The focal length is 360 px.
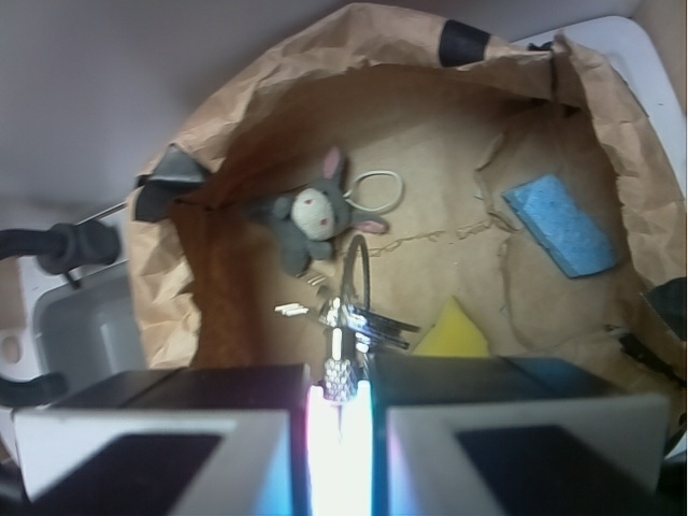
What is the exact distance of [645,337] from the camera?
0.560 ft

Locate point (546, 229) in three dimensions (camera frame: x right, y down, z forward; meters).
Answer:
(0.128, -0.020, 0.202)

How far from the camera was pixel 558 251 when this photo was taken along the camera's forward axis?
0.201m

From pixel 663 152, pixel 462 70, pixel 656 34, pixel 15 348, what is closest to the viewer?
pixel 663 152

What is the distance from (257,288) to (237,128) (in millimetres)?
132

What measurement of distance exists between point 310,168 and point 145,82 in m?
0.114

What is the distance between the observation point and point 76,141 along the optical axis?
0.221 metres

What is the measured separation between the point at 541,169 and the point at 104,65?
25.6cm

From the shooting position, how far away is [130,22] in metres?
0.153

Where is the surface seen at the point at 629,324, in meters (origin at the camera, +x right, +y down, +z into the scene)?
(0.170, 0.034, 0.186)

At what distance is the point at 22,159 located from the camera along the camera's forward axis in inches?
8.63

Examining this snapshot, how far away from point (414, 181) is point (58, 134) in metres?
0.231

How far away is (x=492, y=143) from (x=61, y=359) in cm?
44.8

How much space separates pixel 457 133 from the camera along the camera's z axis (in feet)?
0.751

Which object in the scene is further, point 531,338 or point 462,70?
point 531,338

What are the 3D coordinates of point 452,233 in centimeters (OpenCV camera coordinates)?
(8.3, -2.0, 23.5)

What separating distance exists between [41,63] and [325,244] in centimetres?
17.9

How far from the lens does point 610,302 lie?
203 mm

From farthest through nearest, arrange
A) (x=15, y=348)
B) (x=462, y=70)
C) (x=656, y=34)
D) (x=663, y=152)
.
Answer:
1. (x=15, y=348)
2. (x=656, y=34)
3. (x=462, y=70)
4. (x=663, y=152)

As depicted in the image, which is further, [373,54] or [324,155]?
[324,155]

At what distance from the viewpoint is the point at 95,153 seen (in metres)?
0.237

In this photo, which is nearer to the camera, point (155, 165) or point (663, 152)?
point (663, 152)

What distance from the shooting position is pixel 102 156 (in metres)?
0.244
